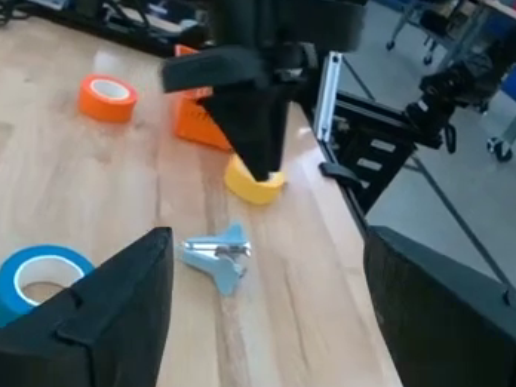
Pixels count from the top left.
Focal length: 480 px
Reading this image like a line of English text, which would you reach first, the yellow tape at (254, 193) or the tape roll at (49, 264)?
The tape roll
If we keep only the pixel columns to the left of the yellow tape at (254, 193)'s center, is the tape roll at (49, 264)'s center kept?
Yes
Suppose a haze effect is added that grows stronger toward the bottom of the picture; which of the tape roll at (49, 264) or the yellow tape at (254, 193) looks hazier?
The tape roll
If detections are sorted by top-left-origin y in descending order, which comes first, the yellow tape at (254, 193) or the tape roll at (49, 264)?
The tape roll
